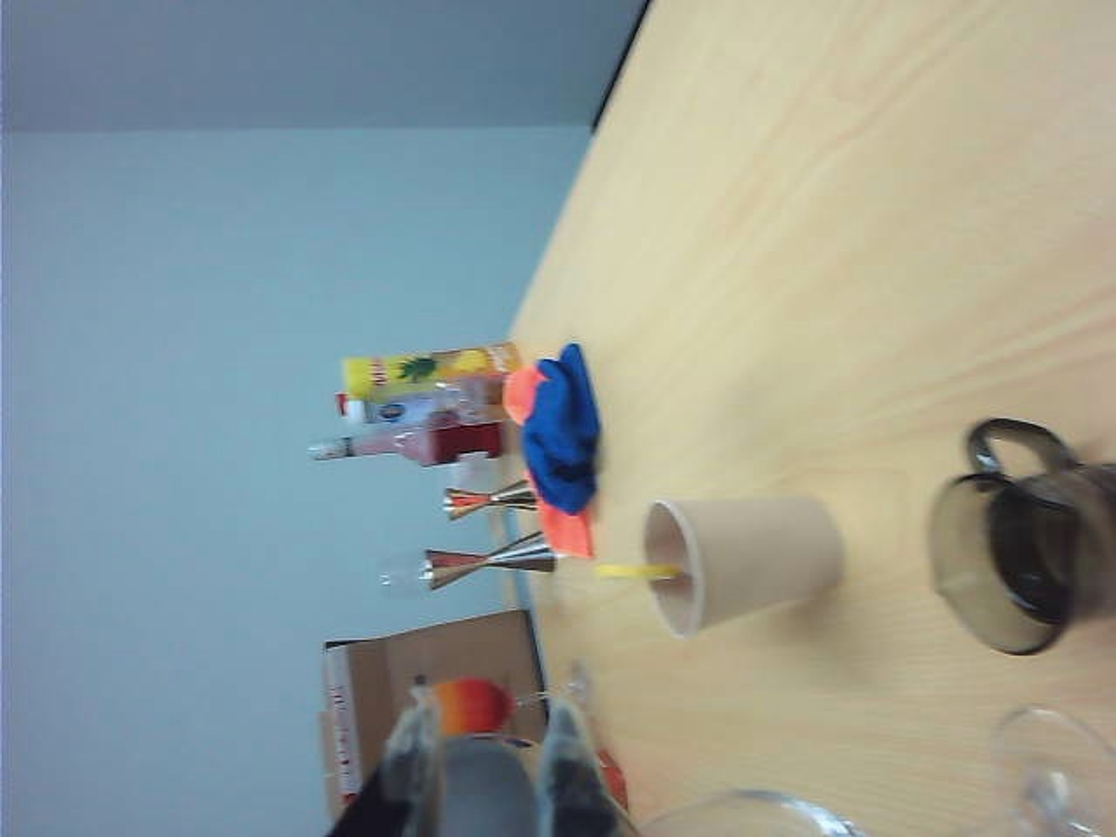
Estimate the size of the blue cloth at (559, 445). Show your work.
Actual span ≈ 16.8 cm
Edge pixels: (556, 505), (566, 347)
Apparent span = √((566 - 556)² + (505 - 347)²) = 158 px
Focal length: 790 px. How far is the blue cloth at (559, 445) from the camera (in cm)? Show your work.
Distance from the camera = focal length · actual span / apparent span = 790 · 16.8 / 158 = 84.0 cm
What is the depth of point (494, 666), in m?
1.17
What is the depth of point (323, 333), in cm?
217.8
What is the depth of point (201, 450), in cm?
196.5
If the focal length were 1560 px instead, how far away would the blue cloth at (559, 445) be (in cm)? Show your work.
Distance from the camera = focal length · actual span / apparent span = 1560 · 16.8 / 158 = 165.9 cm
